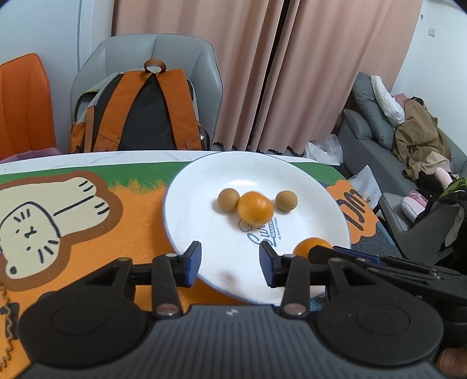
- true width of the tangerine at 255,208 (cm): 3.8
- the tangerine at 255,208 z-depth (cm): 21.7
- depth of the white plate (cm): 19.7
